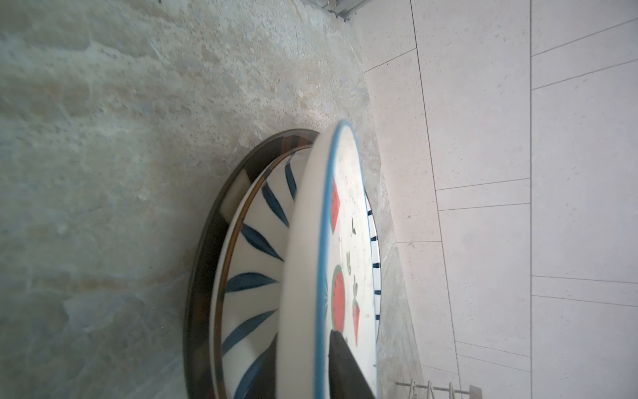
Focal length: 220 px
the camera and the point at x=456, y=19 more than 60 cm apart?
no
